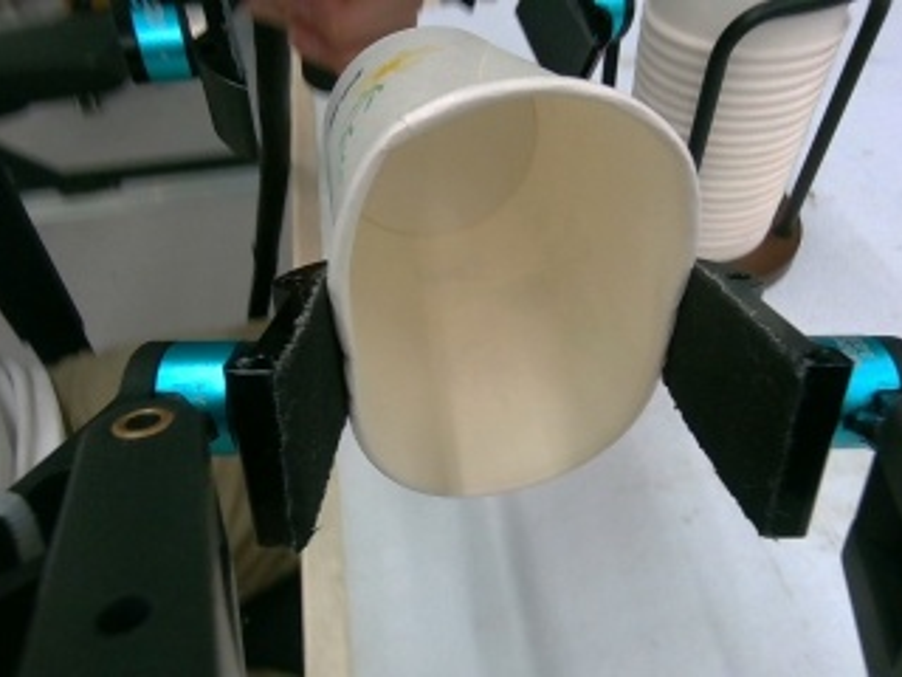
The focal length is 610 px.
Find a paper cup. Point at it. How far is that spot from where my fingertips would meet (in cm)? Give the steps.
Where the fingertips would meet: pixel (509, 384), depth ≈ 11.2 cm
Paper cup: pixel (514, 190), depth ≈ 14.0 cm
Ahead = object depth - fingertip depth = 14.0 - 11.2 = 2.8 cm
Right of the fingertips ≈ 0.3 cm
Down from the fingertips ≈ -4.2 cm
Straight-line distance = sqrt(ahead^2 + right^2 + down^2) = sqrt(2.8^2 + 0.3^2 + (-4.2)^2) = 5.1 cm
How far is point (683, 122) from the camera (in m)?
0.236
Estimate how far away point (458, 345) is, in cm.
13.6
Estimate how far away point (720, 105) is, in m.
0.226
